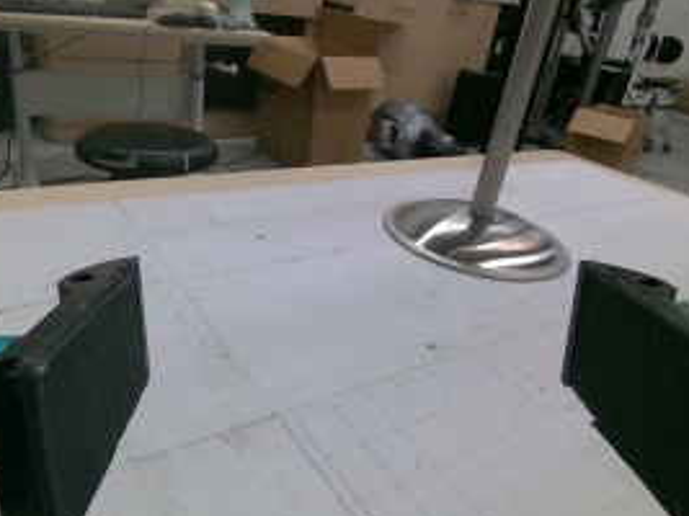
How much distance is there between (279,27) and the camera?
109.33 inches

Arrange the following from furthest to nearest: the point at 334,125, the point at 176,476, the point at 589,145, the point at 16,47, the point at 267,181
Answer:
the point at 589,145
the point at 334,125
the point at 16,47
the point at 267,181
the point at 176,476

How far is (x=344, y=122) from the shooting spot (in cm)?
239.9

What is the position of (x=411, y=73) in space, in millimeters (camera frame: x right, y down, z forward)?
(367, -1029, 3168)

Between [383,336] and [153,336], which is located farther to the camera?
[383,336]

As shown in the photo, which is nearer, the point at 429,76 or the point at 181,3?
the point at 181,3

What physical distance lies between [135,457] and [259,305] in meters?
0.128

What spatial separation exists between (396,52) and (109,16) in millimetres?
1849

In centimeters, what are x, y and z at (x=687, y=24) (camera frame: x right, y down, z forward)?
(236.5, -161.7, 405.4)

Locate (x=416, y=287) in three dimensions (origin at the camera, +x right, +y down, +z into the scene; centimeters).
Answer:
(4.7, 2.0, 37.7)

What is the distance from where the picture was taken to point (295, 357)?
0.946 ft

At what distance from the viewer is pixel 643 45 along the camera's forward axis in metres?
3.556

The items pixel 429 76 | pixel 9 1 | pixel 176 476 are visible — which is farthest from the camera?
pixel 429 76

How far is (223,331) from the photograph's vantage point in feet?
0.982

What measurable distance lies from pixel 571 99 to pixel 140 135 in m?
3.056

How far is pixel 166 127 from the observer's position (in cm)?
133.5

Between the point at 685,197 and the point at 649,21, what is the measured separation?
11.085ft

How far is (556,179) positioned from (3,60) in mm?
2430

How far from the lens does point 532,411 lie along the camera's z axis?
0.280m

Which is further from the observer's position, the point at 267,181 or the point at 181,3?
the point at 181,3

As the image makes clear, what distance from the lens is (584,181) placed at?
2.204ft

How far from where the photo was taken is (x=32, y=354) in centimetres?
6.2

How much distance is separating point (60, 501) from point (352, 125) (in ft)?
7.989
